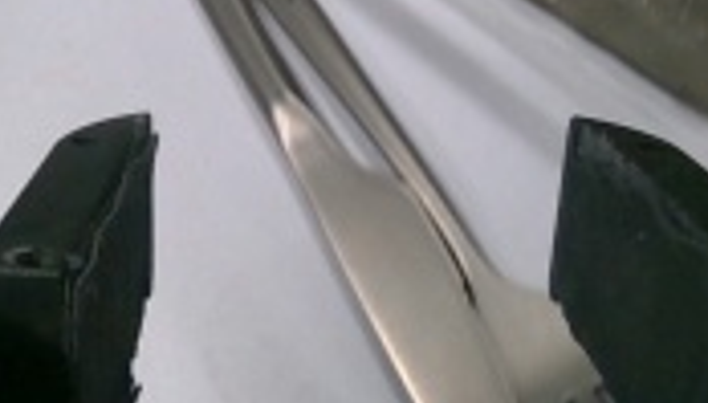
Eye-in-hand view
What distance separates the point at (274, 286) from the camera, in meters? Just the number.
0.192

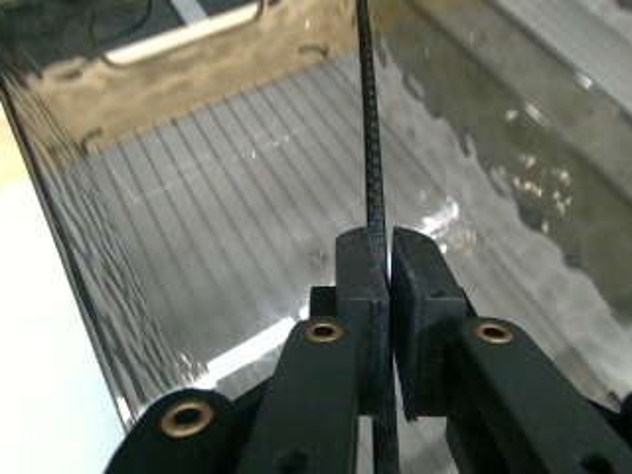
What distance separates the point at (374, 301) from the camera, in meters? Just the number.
0.078

